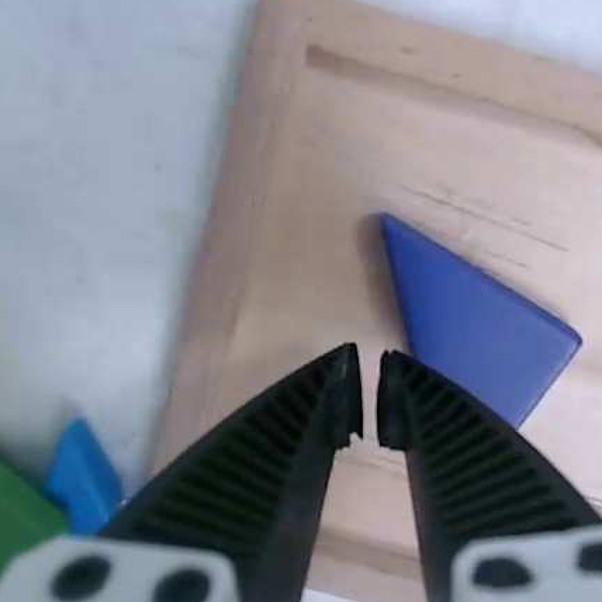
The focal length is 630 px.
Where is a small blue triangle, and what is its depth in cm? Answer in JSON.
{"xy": [471, 329], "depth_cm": 13.3}
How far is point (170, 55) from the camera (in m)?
0.124
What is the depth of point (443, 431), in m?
0.104
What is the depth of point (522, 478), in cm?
9.2
